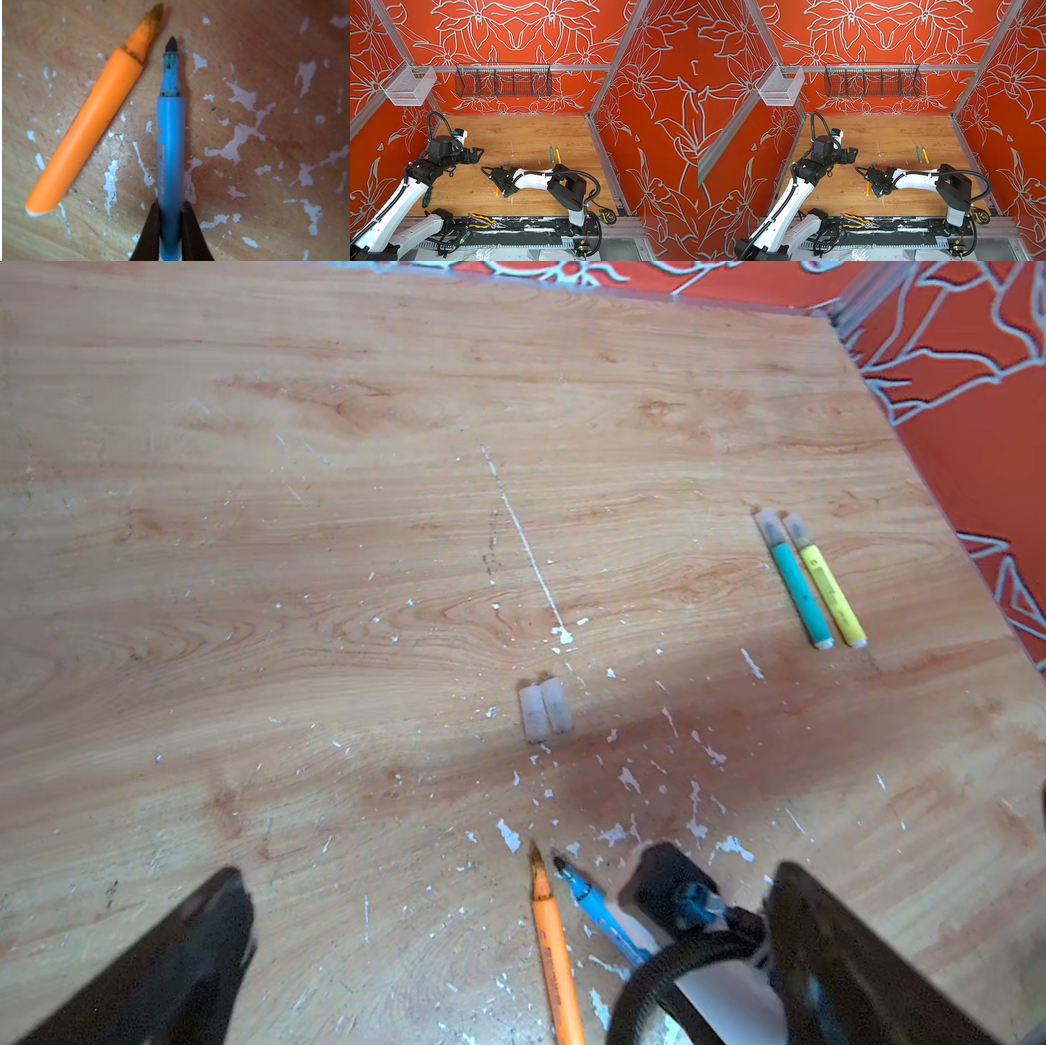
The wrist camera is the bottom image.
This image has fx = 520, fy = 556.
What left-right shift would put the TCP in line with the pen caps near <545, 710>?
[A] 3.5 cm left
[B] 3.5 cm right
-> [B]
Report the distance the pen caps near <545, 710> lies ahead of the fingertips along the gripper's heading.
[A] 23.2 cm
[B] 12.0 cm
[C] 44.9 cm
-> [A]
